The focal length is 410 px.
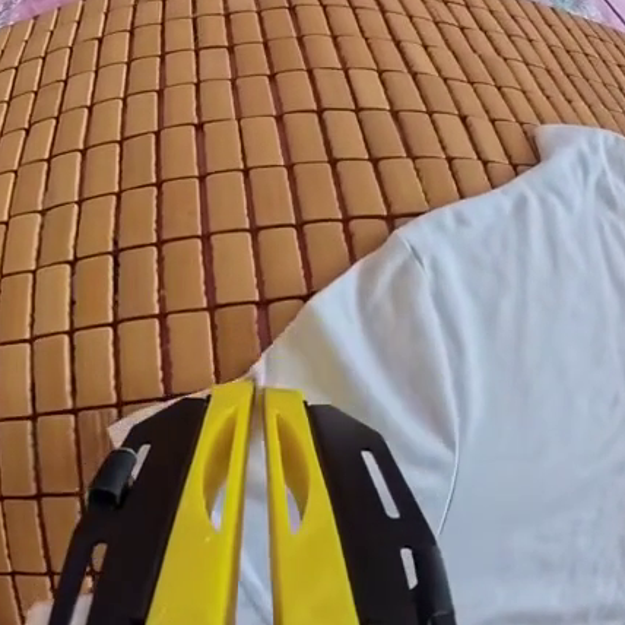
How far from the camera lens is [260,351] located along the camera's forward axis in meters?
0.176

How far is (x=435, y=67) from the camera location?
25.6 cm

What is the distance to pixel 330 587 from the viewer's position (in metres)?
0.061

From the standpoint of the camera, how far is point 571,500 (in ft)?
0.553

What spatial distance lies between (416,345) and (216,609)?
13.7cm

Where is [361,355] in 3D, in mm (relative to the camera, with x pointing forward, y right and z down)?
(168, 20, 17)

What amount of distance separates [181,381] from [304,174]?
0.393 feet

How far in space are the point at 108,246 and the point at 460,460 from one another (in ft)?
0.629

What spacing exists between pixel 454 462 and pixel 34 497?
0.190 m

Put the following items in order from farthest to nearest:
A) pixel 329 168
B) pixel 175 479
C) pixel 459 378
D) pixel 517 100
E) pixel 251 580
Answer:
pixel 517 100, pixel 329 168, pixel 459 378, pixel 251 580, pixel 175 479

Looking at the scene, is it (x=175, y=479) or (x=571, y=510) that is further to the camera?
(x=571, y=510)

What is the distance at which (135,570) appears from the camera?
58 millimetres

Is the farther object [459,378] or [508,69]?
[508,69]

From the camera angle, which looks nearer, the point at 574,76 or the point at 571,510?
the point at 571,510

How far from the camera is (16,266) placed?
17.8cm

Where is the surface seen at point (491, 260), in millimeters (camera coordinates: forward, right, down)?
(198, 89, -28)

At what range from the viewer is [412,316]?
0.175m

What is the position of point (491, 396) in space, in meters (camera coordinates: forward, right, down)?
(0.177, 0.083, 0.036)

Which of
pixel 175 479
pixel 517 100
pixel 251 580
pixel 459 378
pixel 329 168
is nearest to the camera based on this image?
pixel 175 479

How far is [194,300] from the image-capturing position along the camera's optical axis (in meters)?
0.180

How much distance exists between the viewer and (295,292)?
186 mm

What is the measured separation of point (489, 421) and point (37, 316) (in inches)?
8.61

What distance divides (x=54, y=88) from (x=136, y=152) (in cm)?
9.9
